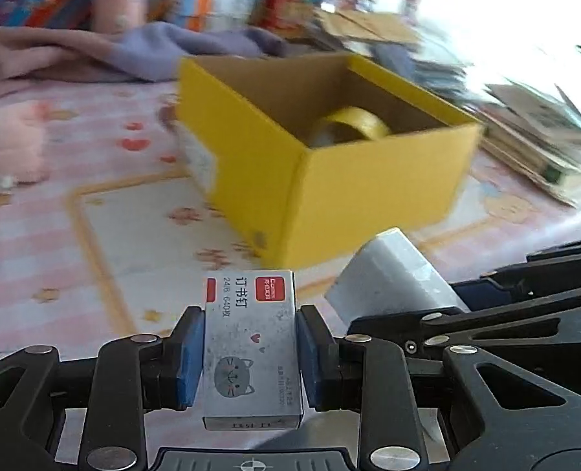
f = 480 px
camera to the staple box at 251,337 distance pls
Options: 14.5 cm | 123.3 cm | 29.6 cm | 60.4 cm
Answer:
14.5 cm
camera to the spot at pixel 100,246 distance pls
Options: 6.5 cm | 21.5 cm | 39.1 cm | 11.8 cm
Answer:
39.1 cm
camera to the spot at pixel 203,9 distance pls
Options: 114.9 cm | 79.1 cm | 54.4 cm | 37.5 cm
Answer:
79.1 cm
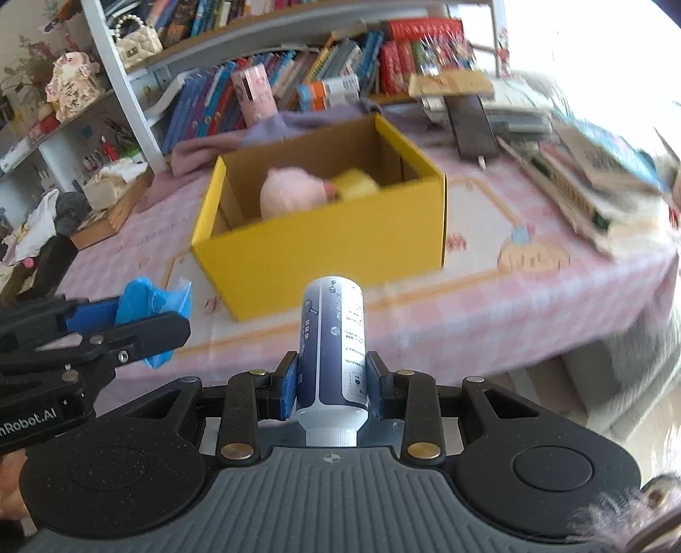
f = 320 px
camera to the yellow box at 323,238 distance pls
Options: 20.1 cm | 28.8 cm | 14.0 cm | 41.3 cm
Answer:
28.8 cm
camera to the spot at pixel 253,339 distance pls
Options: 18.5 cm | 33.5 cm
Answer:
33.5 cm
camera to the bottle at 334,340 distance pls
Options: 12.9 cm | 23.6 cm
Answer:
12.9 cm
